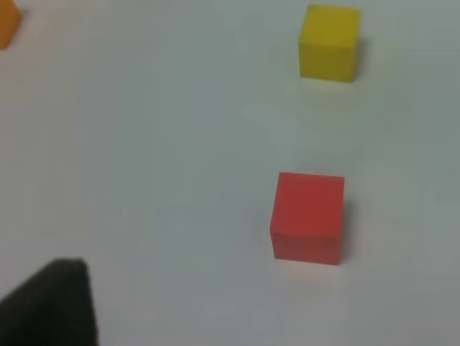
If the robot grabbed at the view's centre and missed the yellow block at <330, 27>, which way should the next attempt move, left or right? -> right
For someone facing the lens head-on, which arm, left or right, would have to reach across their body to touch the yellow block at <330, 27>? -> right
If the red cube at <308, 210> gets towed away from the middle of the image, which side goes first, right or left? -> right
